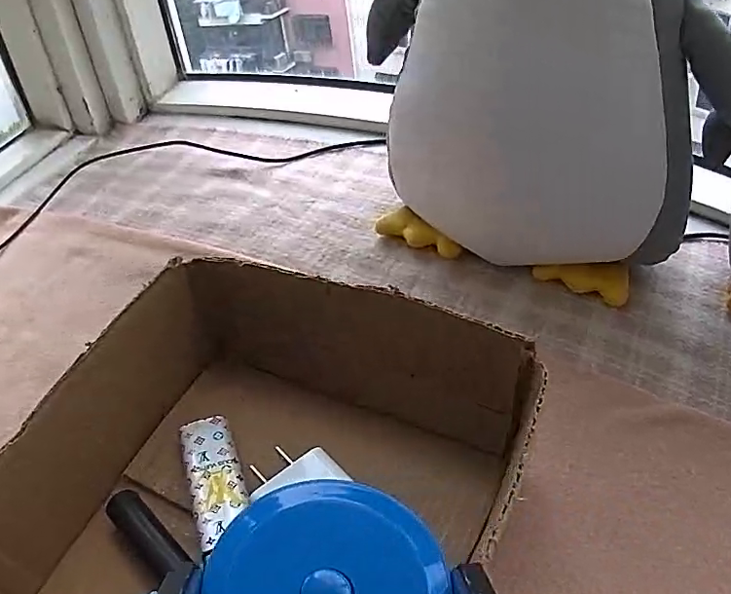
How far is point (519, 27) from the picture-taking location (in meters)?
0.259

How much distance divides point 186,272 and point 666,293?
260mm

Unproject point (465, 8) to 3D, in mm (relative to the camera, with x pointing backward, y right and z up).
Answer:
(-269, 50, 144)

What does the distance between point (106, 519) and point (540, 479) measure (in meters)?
0.188

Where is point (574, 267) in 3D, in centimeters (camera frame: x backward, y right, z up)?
(-32.4, 11.7, 2.0)

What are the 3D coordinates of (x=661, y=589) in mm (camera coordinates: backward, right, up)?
(-194, 118, -107)

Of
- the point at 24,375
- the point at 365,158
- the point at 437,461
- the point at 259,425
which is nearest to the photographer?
the point at 437,461

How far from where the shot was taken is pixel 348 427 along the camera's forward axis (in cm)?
25.5

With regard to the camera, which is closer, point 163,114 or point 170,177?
point 170,177

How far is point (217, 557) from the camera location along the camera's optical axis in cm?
10.2

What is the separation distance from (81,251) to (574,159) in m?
0.323

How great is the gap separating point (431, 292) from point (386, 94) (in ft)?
0.739

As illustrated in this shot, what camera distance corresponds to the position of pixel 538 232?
1.018ft

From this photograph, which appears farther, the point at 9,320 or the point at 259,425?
the point at 9,320

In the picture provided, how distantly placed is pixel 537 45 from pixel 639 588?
0.239 meters

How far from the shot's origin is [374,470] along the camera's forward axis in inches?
9.39

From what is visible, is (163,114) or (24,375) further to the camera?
(163,114)

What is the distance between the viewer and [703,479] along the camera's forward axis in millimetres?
228

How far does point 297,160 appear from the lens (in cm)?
45.3

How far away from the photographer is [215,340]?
287mm

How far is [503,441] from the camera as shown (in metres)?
0.235

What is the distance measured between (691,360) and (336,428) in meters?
0.187

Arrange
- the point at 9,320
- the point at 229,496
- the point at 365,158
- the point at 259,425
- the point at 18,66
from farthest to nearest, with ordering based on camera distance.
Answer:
the point at 18,66 > the point at 365,158 > the point at 9,320 > the point at 259,425 > the point at 229,496
